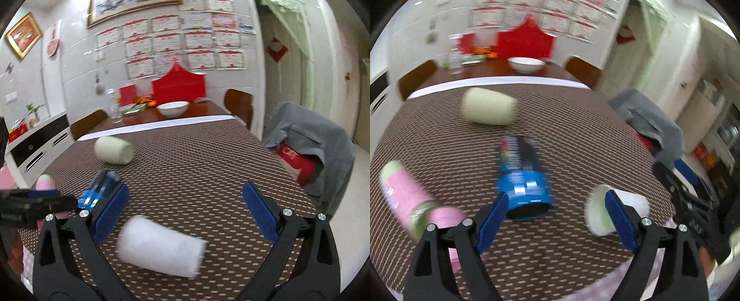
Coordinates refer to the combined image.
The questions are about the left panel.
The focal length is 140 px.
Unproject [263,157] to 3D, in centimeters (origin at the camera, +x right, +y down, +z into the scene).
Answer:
(20.3, 3.8, 33.4)

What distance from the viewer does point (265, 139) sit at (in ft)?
2.051

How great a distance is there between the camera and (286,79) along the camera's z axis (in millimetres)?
1559

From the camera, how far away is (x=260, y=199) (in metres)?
0.083

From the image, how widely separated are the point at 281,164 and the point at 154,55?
4.097 feet

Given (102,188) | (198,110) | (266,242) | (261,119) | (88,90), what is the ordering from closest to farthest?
(266,242) < (102,188) < (198,110) < (88,90) < (261,119)

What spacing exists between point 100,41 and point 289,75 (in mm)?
2379

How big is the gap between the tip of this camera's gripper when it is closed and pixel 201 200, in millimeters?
140

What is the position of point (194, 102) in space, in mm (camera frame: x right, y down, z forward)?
(68, -294, 1021)

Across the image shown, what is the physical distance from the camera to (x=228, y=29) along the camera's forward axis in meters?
0.980

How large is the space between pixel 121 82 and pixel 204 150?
115.7cm

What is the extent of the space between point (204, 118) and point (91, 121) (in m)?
0.811

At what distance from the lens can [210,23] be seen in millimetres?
951

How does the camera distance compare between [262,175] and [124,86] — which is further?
[124,86]

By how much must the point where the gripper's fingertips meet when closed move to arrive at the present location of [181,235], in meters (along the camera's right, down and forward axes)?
(-0.006, 0.072, 0.012)

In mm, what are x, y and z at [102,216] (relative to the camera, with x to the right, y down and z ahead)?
(-50, 44, 68)

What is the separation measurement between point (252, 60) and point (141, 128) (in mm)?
1234

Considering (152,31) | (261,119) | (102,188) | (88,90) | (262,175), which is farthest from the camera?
(261,119)

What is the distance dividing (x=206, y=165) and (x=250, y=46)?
1358 mm

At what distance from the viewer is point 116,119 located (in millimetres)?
820

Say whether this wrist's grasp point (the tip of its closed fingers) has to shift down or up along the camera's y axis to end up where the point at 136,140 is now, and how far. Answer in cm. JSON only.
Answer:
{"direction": "up", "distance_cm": 4.6}

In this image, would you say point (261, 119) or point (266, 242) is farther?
point (261, 119)

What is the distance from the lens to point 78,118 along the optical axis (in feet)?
4.124

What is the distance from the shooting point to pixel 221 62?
3.716ft

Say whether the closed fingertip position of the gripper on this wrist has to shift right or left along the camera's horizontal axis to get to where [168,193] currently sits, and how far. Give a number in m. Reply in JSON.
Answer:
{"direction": "left", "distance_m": 0.037}

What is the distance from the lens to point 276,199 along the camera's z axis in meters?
0.213

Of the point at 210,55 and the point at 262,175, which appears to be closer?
the point at 262,175
